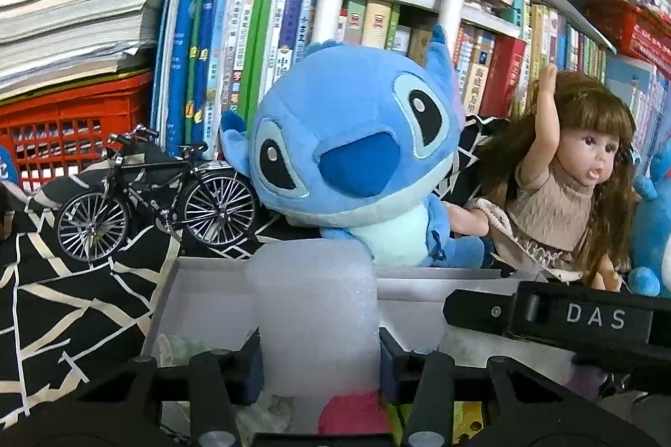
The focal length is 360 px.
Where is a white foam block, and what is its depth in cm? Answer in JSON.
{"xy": [314, 312], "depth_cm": 12.0}
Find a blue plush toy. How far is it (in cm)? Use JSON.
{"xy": [350, 150], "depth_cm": 19.3}
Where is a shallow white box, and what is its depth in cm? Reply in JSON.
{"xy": [421, 281], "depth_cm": 25.9}
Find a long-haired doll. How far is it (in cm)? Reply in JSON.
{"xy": [565, 188], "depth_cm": 29.5}
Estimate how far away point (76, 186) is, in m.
0.235
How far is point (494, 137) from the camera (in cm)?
32.6
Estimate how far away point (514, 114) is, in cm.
33.0
